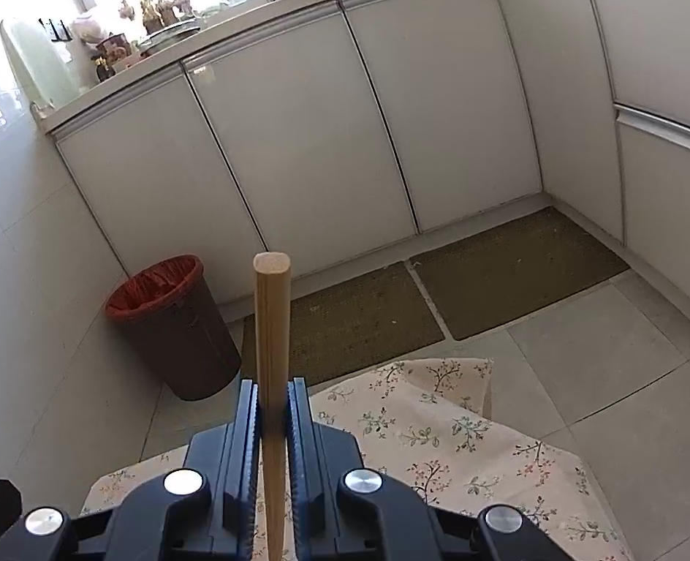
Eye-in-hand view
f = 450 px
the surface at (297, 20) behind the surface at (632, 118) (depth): 23.2 cm.
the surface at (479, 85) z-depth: 104.2 cm.
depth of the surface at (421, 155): 111.8 cm.
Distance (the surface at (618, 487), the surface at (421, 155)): 87.7 cm.
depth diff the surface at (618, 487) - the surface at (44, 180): -32.5 cm.
